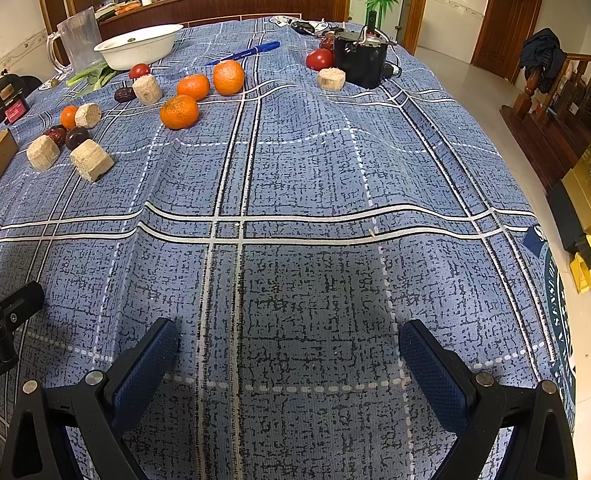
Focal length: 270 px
distance camera to the spot at <393, 355>:
106 millimeters
distance camera to the spot at <165, 145>:
183 millimeters
distance camera to the spot at <433, 250>:
121 millimeters
distance camera to the spot at <434, 55>:
2723 millimeters
distance camera to the spot at <438, 317>:
106 millimeters
distance camera to the spot at <207, 221>:
145 millimeters
the spot at <320, 168> depth:
167 millimeters
spatial distance the spot at <434, 55> to the spot at <165, 145>:
4128 millimeters
